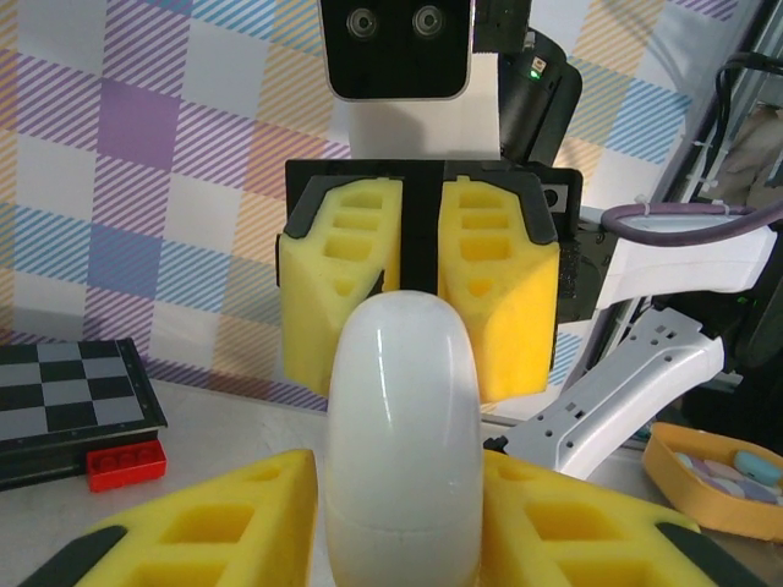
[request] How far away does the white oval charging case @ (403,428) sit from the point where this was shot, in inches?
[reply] It's 2.5 inches away.
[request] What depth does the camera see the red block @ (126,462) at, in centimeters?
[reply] Depth: 44.9 centimeters.
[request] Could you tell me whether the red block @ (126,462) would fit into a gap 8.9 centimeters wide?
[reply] yes
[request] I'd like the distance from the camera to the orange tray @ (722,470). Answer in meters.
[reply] 0.721 meters or so.
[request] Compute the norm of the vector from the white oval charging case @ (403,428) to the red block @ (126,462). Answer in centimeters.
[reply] My estimate is 47.8 centimeters.
